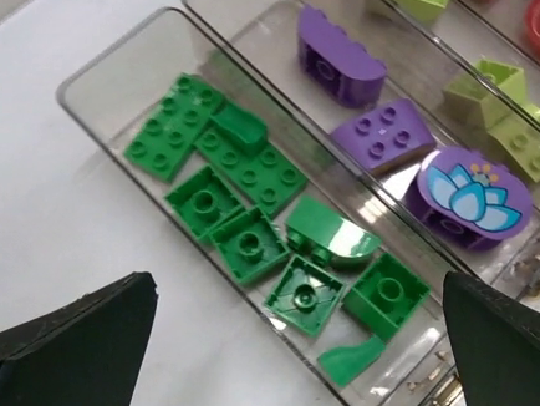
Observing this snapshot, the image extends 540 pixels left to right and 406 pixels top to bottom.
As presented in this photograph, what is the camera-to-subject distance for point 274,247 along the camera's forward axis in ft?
0.86

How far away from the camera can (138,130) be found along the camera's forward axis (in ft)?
0.99

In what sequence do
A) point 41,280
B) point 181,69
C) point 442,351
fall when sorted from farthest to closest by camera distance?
point 181,69, point 41,280, point 442,351

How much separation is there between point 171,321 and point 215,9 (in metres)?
0.18

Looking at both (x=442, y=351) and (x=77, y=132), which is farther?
(x=77, y=132)

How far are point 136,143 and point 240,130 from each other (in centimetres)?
6.3

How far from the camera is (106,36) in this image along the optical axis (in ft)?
1.08

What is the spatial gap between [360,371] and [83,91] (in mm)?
205

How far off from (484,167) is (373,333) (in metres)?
0.11

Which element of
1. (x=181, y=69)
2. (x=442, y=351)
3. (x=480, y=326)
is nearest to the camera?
(x=480, y=326)

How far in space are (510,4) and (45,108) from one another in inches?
11.66

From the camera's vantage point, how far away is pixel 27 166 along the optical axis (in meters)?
0.30

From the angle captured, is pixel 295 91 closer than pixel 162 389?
No

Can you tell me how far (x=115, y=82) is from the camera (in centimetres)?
28.1

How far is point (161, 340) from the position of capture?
0.876 ft

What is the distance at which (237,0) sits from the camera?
300 mm

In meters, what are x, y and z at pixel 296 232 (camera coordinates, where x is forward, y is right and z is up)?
(0.249, 0.014, -0.015)

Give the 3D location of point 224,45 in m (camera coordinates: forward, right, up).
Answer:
(0.255, -0.023, 0.080)

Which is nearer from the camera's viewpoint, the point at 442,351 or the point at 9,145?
the point at 442,351

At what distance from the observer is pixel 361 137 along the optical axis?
0.898 ft

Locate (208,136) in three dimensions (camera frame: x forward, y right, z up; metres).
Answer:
(0.288, -0.035, 0.038)

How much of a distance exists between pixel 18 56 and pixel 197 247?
0.573ft

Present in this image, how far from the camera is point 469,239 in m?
0.25
